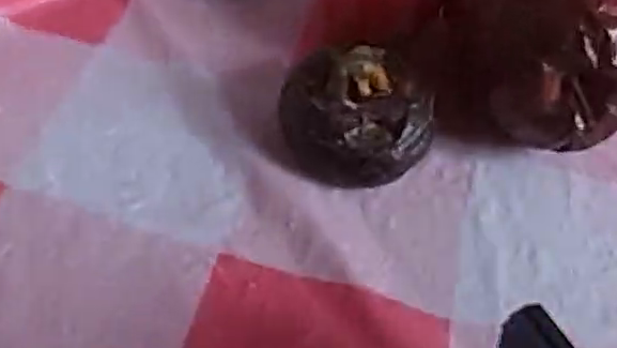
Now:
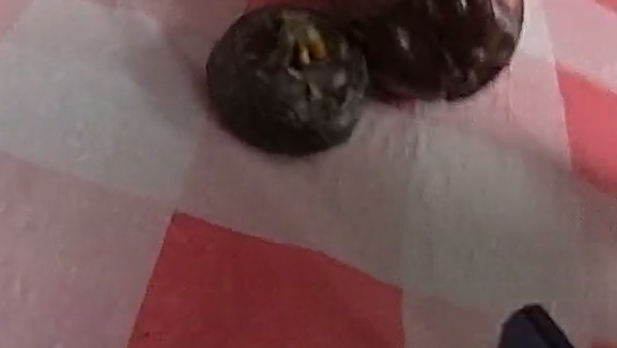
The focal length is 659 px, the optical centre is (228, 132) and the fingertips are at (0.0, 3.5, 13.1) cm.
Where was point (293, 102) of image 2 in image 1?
[343, 133]
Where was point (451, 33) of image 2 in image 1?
[514, 52]
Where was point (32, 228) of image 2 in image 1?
[83, 273]
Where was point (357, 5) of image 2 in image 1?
[417, 36]
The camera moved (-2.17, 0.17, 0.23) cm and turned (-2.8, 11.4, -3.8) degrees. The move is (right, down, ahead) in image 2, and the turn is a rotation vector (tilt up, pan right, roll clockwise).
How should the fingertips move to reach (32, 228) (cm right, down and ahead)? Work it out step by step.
In image 1: (83, 273)
Lens distortion: small
Corrected for the turn = (83, 273) rotated by (2.8, -11.4, 3.8) degrees = (-69, 233)
Shift in x = -69 − 32 = -101 px
Pixels from centre = -69 − 228 = -297 px
Depth = (focal length × move right − pixels from centre × move ahead) ÷ shift = (659 × (-2.17) − (-297) × 0.23) ÷ (-101) = (-1430.03 − (-68.31)) ÷ (-101) = -1361.72 ÷ (-101) = 13.5 cm
Right of the camera ≈ -4.2 cm
Down from the camera ≈ 2.1 cm
From the fingertips = (right, down, depth) − fingertips = (-4.2, 2.1, 13.5) − (0.0, 3.5, 13.1) = (-4.2, -1.4, 0.4) cm
Between the fingers? maybe
